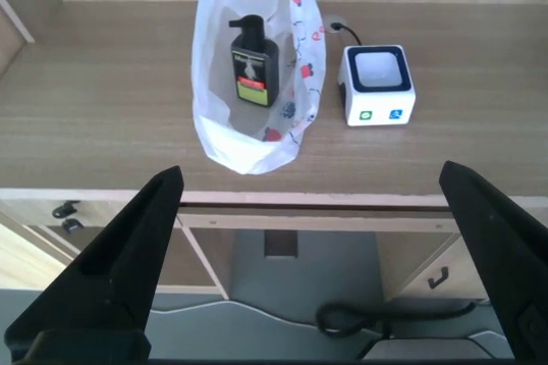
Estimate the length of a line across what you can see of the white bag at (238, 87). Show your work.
True size ≈ 17.0 cm
Endpoints: (193, 87), (321, 87)
Size in pixels = 321 - 193 = 128 px
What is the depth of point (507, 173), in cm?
46.2
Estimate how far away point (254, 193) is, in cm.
43.9
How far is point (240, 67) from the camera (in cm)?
47.4
